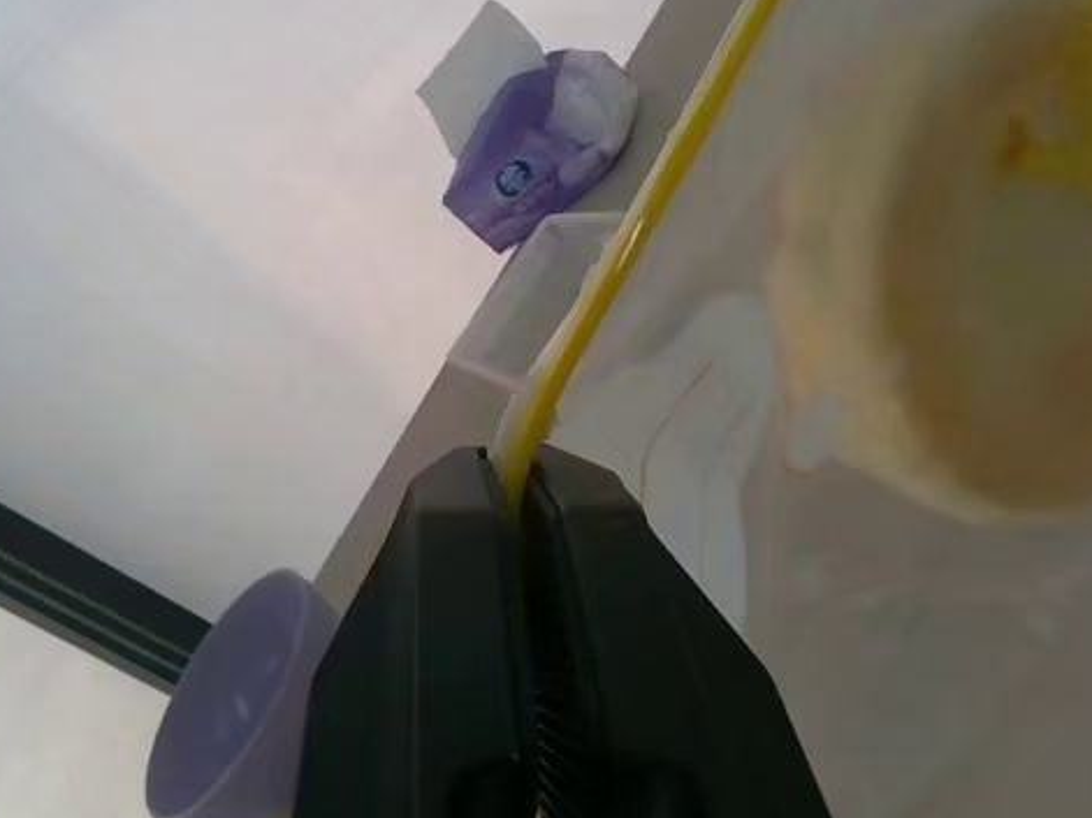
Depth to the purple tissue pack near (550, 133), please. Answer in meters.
Maybe 0.604 m.
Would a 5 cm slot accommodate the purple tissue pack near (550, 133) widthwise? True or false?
False.
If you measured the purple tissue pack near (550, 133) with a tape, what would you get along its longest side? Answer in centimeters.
14.9 cm.
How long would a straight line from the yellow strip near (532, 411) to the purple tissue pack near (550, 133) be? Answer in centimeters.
It comes to 54.4 cm.
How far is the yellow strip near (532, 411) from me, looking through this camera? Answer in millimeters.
About 95 mm.
